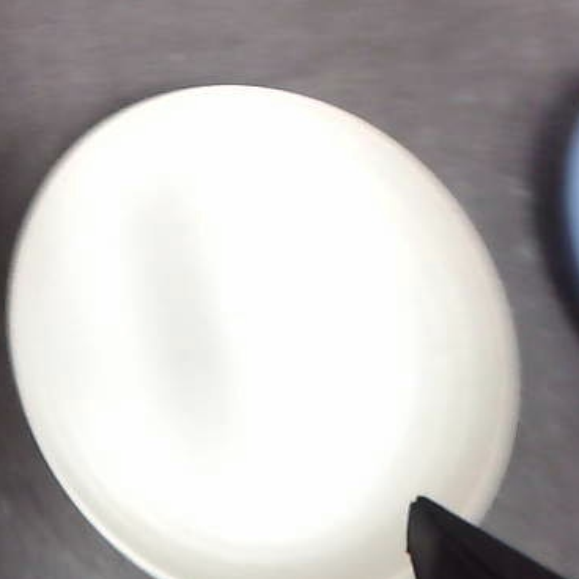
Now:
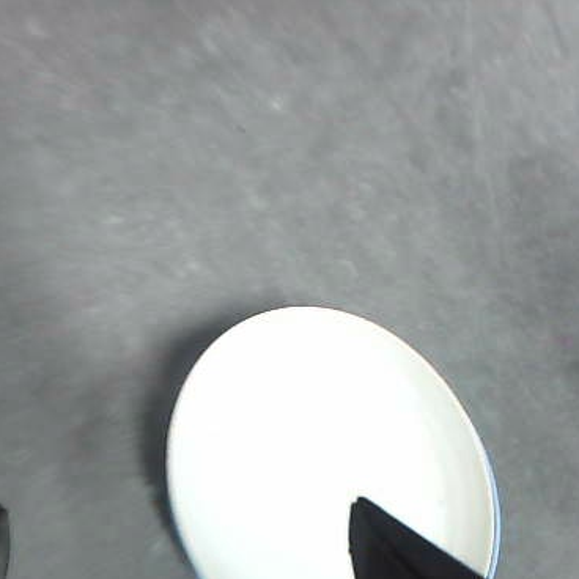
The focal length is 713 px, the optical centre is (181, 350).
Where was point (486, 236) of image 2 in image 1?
out of view
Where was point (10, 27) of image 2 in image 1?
out of view
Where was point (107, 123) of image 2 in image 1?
out of view
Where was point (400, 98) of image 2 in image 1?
out of view
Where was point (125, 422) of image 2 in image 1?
[521, 120]
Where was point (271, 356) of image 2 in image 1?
out of view
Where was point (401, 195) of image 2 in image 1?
out of view
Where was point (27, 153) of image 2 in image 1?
out of view
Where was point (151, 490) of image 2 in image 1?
[535, 196]
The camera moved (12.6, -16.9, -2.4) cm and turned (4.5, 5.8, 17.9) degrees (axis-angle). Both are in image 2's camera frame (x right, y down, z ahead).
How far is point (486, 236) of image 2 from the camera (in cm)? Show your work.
Match in image 1: out of view, so can't triangulate
Estimated depth ≈ 53.6 cm
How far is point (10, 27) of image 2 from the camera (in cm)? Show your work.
Match in image 1: out of view, so can't triangulate
Estimated depth ≈ 49.4 cm
